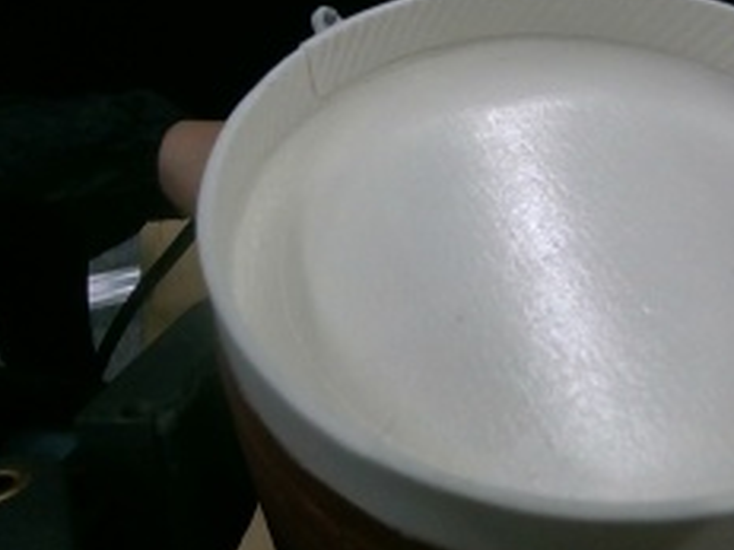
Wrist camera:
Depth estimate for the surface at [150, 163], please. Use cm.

~42.1 centimeters

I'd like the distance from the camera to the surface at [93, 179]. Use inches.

~16.7 inches

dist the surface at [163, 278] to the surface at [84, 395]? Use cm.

~10.4 centimeters

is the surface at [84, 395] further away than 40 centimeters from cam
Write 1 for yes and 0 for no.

1

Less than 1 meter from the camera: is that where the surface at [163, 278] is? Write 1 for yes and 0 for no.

1

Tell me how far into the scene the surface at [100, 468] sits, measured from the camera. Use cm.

~7.0 centimeters

